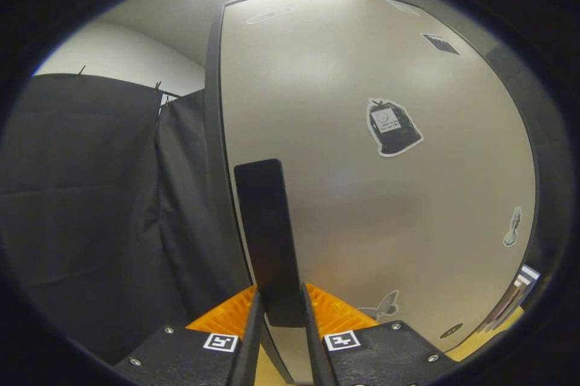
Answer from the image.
Q1. For a two-finger grasp, how wide is the long black vertical bar handle at [259, 178] in millimeters? Roughly is fine.
A1. About 29 mm, judging by the image.

Q2. What is the depth value of the butterfly at [388, 308] in millimeters? Roughly is fine.
A2. Approximately 147 mm.

Q3. I want to know how far the long black vertical bar handle at [259, 178] is from the camera. [millimeters] Roughly is fine.
A3. Around 110 mm.

